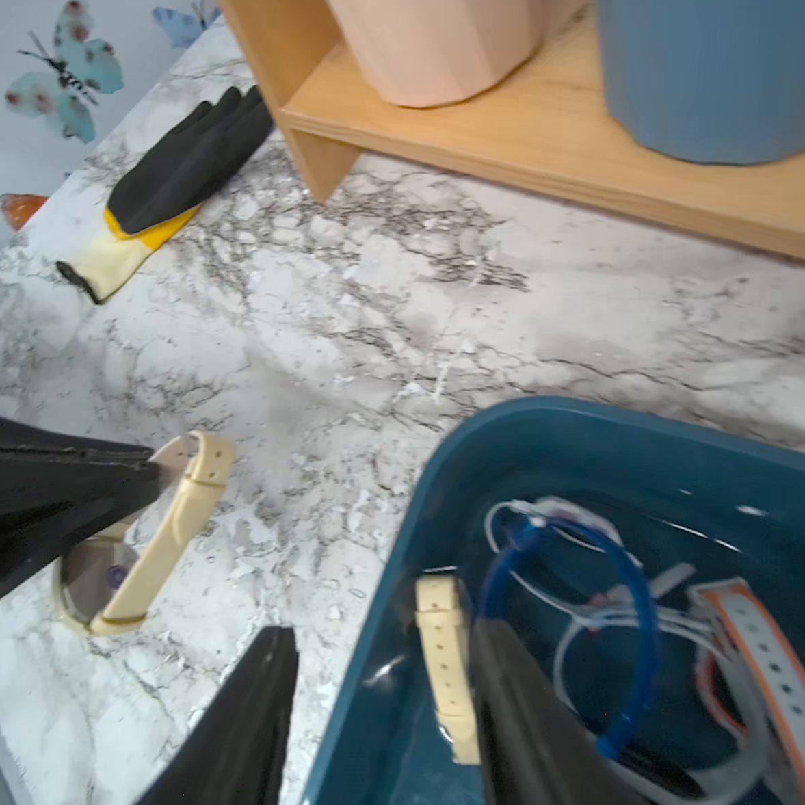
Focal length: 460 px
- From the camera's view, which side of the beige watch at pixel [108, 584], right or left, is nearer to the gripper?
- Right.
- Compared with the right side of the image, does the left side show less or more of the beige watch?
- More.
